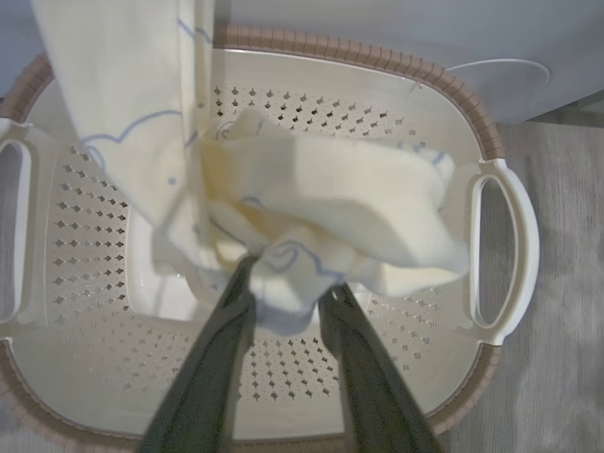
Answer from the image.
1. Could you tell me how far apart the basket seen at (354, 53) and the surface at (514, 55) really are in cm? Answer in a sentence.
The distance from the basket seen at (354, 53) to the surface at (514, 55) is 10.5 centimeters.
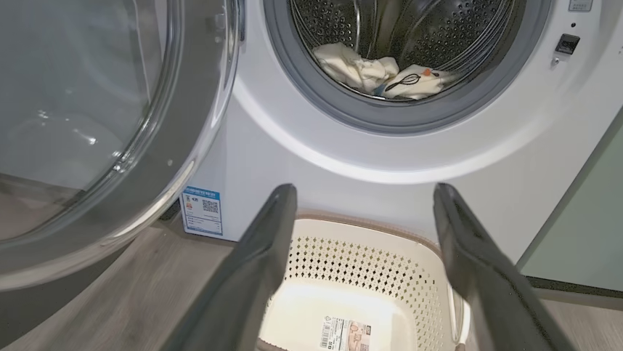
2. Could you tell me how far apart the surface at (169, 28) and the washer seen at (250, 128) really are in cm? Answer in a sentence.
The distance from the surface at (169, 28) to the washer seen at (250, 128) is 20.9 centimeters.
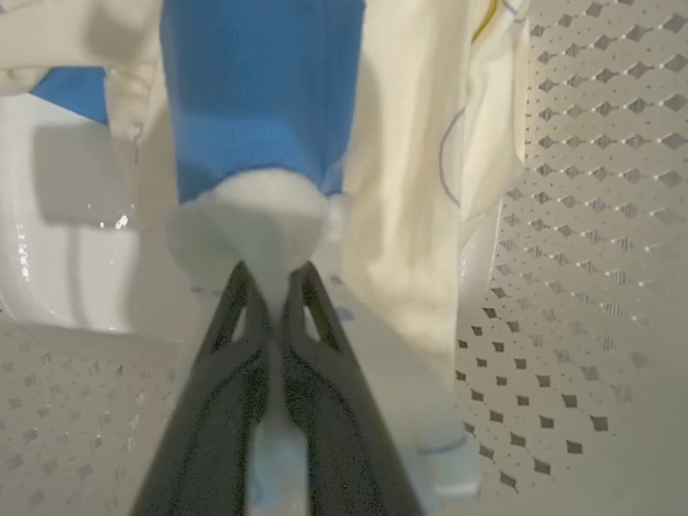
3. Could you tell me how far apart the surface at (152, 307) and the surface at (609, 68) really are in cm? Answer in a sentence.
The distance from the surface at (152, 307) to the surface at (609, 68) is 21.9 centimeters.
